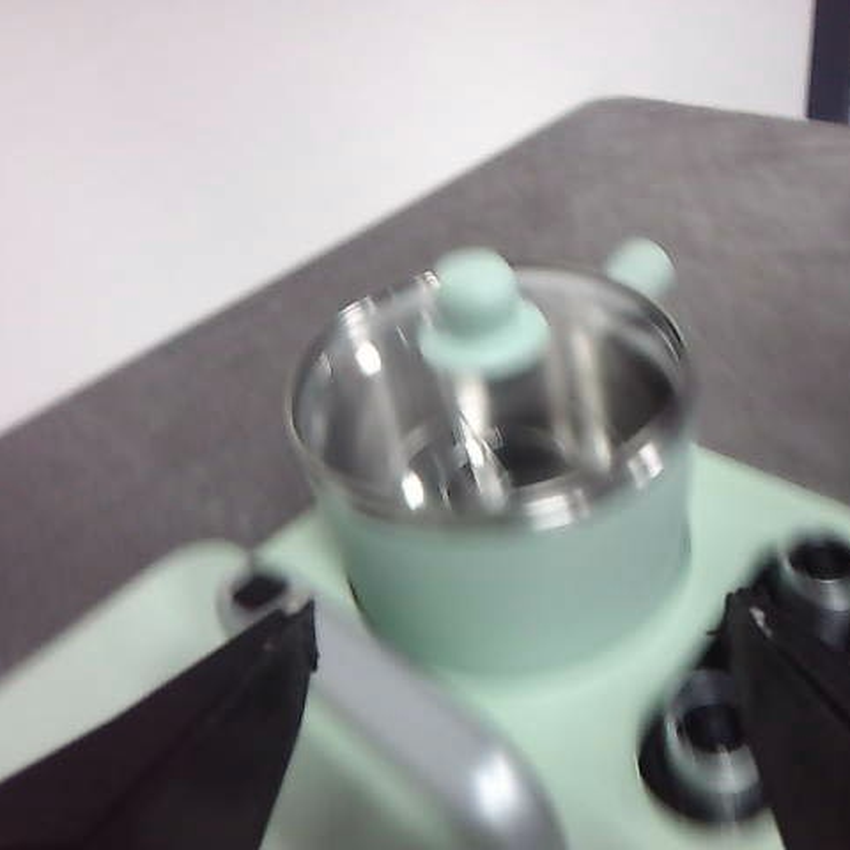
<question>Is the gap between the fingertips and the small mint-green steamer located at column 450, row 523 smaller than 30 cm?
a) Yes b) No</question>
<answer>a) Yes</answer>
